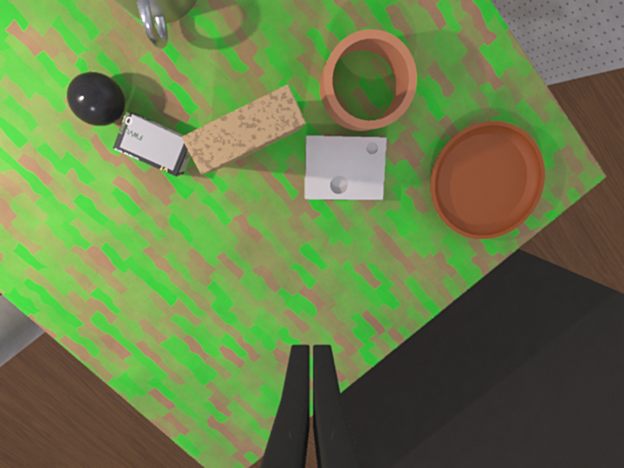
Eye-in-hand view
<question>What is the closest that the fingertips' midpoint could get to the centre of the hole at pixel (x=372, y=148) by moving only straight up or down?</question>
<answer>12 centimeters</answer>
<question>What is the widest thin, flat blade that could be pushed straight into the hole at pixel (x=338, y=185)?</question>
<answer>2 centimeters</answer>
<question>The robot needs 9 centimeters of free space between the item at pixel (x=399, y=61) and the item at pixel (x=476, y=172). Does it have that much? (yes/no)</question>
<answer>No</answer>
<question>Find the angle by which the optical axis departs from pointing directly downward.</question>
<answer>13 deg</answer>
